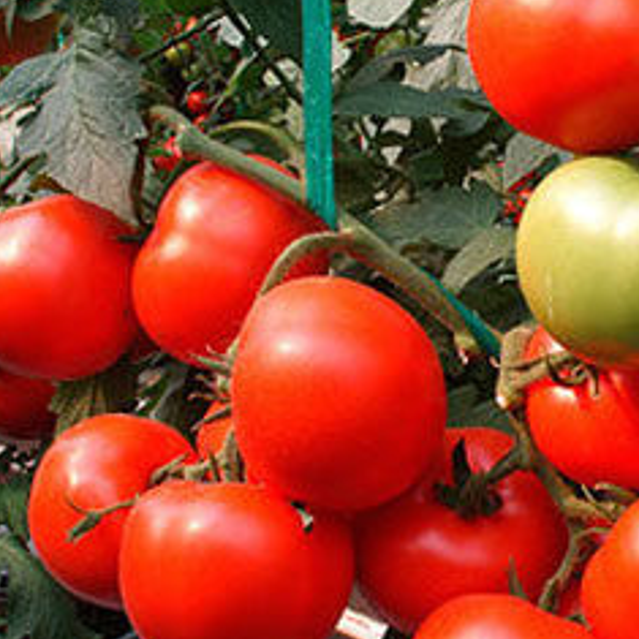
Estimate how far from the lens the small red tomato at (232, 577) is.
54.1 cm
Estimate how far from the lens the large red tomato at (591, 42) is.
50.1 cm
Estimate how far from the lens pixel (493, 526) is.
57.1 cm
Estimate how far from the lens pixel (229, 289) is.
61.1 cm
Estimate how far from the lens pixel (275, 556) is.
54.4 cm
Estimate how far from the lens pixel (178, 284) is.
61.9 cm
